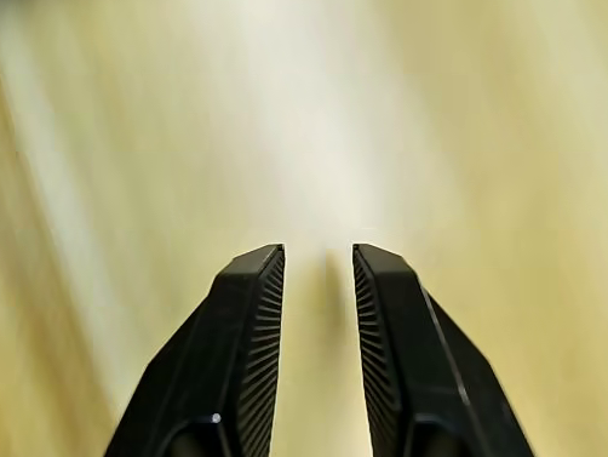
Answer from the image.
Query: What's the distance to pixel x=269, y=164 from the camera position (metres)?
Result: 0.127m
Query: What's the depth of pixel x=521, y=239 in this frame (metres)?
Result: 0.129m
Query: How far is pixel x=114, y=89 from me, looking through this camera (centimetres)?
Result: 12.9cm
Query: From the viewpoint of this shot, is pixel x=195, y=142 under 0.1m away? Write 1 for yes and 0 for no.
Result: 0
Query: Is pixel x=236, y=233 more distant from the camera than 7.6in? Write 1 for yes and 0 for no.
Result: 0
